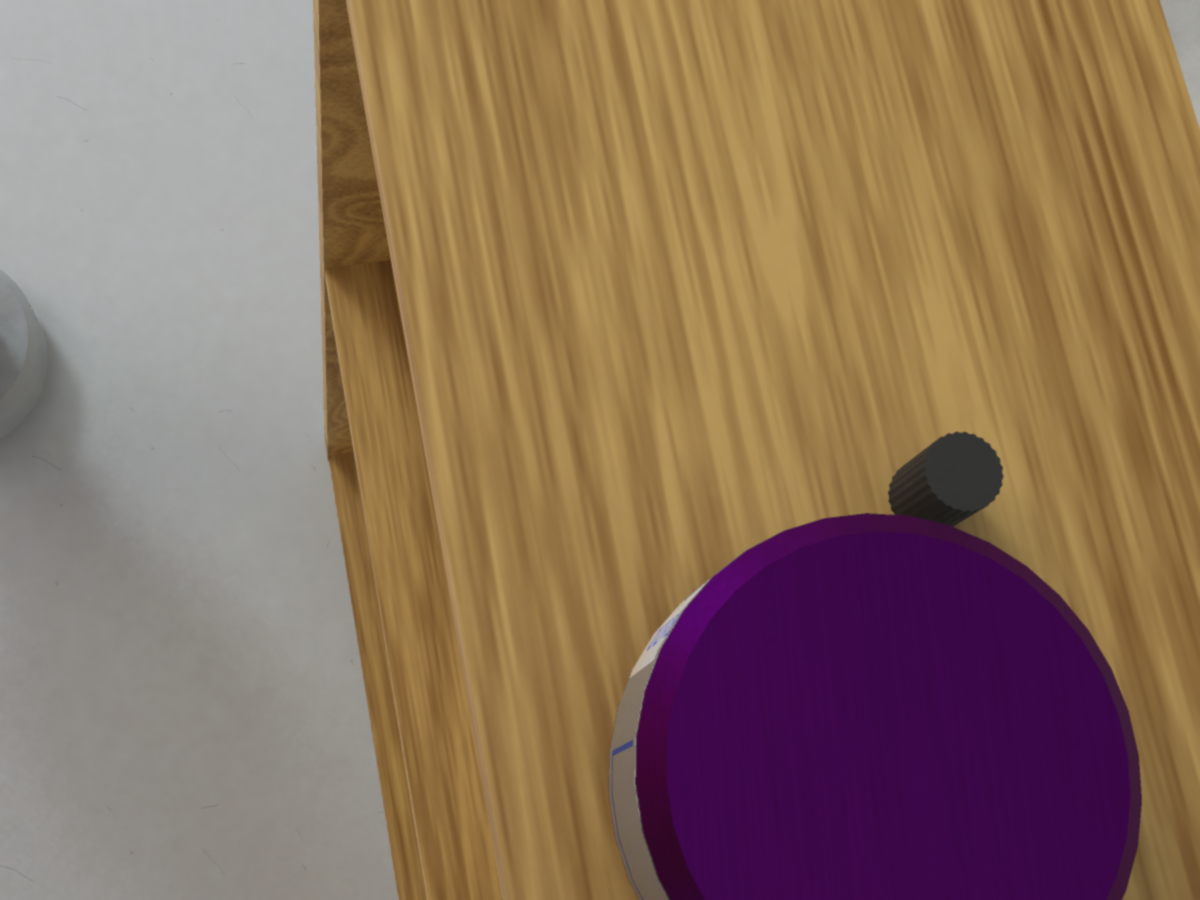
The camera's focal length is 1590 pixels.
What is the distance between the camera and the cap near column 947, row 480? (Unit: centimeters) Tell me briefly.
Roughly 28.4 cm.
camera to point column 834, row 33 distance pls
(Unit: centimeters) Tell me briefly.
Depth: 32.9 cm.
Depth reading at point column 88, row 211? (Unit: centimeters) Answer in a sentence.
The depth is 82.6 cm.
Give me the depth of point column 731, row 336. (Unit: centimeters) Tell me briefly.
Close to 30.7 cm.
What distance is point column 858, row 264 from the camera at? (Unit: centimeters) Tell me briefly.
Around 31.5 cm.
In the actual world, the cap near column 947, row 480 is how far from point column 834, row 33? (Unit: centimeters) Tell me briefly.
10.3 cm
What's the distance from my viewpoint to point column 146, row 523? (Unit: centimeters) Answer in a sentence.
The camera is 78.8 cm from point column 146, row 523.
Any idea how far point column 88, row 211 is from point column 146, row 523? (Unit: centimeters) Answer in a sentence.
My estimate is 17.0 cm.
